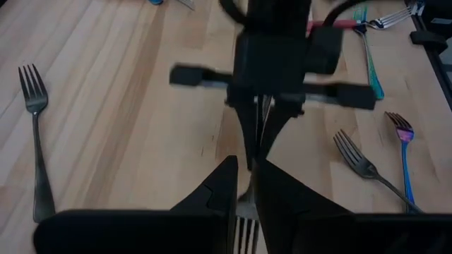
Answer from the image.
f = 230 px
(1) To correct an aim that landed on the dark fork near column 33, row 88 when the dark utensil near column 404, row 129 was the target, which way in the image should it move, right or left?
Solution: Right.
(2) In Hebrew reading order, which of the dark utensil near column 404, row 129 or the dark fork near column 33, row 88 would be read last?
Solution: The dark fork.
